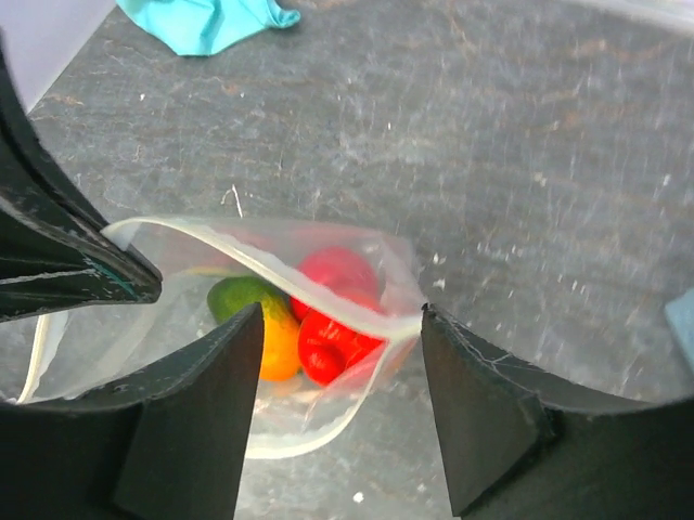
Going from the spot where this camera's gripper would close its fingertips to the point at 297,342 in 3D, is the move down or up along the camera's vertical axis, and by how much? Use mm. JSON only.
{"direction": "down", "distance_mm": 49}

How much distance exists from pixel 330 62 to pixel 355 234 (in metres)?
0.22

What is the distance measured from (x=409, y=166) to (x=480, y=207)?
0.09m

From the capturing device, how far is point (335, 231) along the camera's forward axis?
435 millimetres

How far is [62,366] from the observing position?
1.495 feet

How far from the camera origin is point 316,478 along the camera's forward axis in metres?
0.37

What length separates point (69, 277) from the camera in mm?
171

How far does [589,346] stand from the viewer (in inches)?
14.14

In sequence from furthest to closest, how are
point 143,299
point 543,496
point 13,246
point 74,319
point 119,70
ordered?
point 119,70 > point 74,319 > point 143,299 > point 13,246 > point 543,496

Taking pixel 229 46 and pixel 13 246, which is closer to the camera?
pixel 13 246

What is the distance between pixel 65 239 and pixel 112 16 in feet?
2.01

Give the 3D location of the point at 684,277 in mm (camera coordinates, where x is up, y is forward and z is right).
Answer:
(-14, 359, 290)

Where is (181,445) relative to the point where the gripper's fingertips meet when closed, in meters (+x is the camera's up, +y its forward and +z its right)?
(-0.016, -0.075, -0.027)

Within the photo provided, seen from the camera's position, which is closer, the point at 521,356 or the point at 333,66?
the point at 521,356

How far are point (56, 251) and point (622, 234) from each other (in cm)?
42.2

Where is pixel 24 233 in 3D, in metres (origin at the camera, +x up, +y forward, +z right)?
(0.010, 0.149, -0.114)

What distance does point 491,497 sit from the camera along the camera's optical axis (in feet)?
0.26

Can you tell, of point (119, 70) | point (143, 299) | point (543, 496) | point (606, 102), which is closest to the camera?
point (543, 496)

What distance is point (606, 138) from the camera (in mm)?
407

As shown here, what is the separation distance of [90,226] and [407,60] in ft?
1.36

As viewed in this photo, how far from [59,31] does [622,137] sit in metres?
0.75

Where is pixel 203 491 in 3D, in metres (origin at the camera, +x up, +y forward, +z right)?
(-0.047, 0.086, -0.029)

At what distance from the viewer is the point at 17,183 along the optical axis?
133mm

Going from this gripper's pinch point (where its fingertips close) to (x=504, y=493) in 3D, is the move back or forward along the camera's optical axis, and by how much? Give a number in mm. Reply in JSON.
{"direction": "back", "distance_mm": 76}

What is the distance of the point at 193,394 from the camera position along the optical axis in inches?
3.14

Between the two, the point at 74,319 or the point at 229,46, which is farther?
the point at 229,46

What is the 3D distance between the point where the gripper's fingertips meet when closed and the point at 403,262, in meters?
0.27
